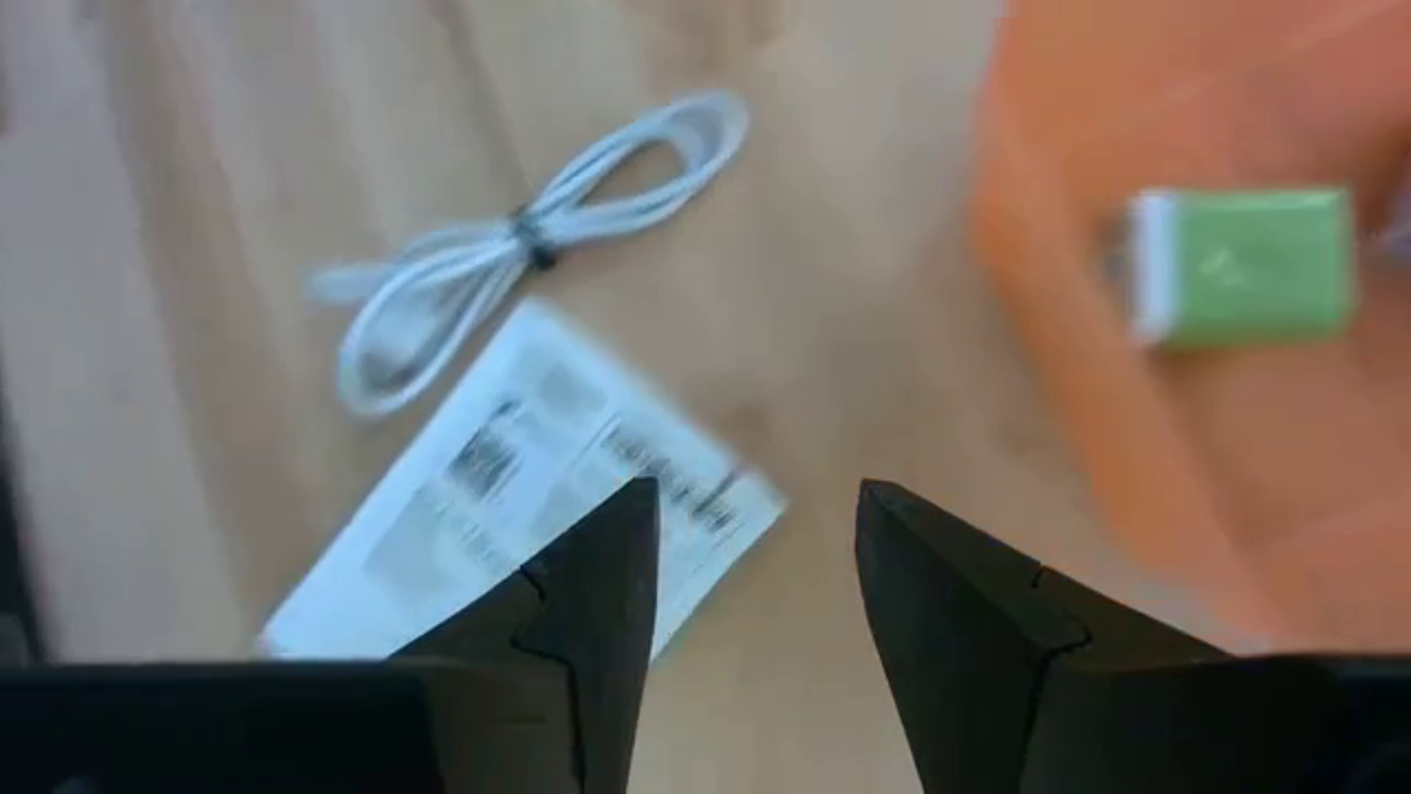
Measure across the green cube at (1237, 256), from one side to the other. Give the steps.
Actual size ≈ 3.1 cm
Edges: (1237, 191), (1238, 344)
Size in the image = sqrt((1238 - 1237)^2 + (344 - 191)^2) = 153 px
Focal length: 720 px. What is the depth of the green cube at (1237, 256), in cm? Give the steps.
Depth = focal length * actual size / size in the image = 720 * 3.1 / 153 = 14.6 cm
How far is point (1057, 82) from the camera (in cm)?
18.1
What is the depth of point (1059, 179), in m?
0.18
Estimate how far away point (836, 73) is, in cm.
19.4
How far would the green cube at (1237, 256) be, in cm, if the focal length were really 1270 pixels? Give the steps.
Depth = focal length * actual size / size in the image = 1270 * 3.1 / 153 = 25.7 cm
